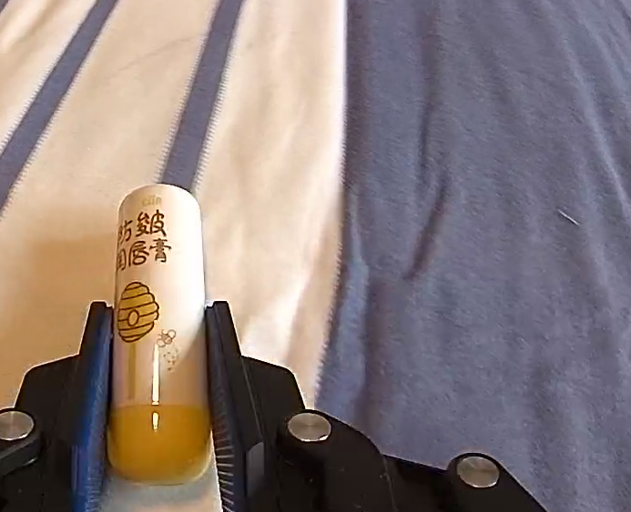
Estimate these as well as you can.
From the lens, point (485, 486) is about 3 in away.
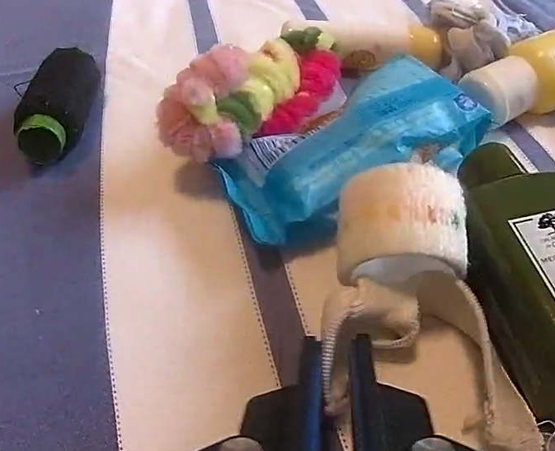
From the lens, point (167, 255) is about 6 in away.
